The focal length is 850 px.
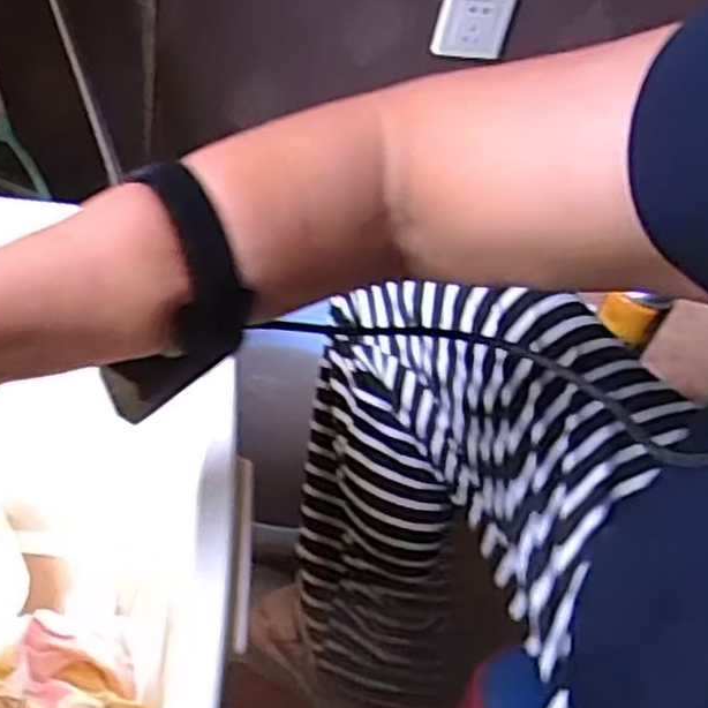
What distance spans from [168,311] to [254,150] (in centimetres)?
7.4

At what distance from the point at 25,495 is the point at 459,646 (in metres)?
0.429

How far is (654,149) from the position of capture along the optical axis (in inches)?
11.32

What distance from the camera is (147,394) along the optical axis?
0.376m

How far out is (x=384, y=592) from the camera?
70.6 centimetres

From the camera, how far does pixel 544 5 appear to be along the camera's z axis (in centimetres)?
108.3

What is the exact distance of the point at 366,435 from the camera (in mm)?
659

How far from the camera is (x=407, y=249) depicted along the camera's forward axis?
367 millimetres

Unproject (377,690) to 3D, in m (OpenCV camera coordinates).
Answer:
(0.013, 0.267, 0.718)

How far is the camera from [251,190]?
1.084 feet

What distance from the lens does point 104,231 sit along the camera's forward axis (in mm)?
314

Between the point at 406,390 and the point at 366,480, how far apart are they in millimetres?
91

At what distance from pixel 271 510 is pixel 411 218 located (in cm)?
57.8

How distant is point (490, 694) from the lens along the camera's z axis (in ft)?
1.860

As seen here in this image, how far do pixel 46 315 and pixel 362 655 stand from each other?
0.500 m

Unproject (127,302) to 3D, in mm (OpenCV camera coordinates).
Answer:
(-87, -20, 316)

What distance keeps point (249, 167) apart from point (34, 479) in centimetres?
60.0

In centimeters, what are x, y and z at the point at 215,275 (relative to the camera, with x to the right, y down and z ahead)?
(-5.6, -3.2, 33.3)
